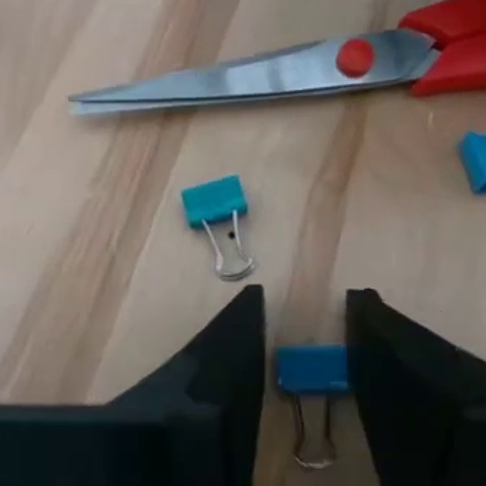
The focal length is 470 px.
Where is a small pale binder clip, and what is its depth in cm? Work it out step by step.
Position in the image: (213, 200)
Edge pixels: (208, 183), (237, 279)
Apparent size = sqrt((237 - 208)^2 + (279 - 183)^2) = 100 px
True size: about 2.5 cm
Depth = focal length * true size / apparent size = 470 * 2.5 / 100 = 11.8 cm
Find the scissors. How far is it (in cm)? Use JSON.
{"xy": [467, 44], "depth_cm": 12.3}
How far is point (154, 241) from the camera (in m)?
0.115
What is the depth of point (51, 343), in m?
0.110
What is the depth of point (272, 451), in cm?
9.9
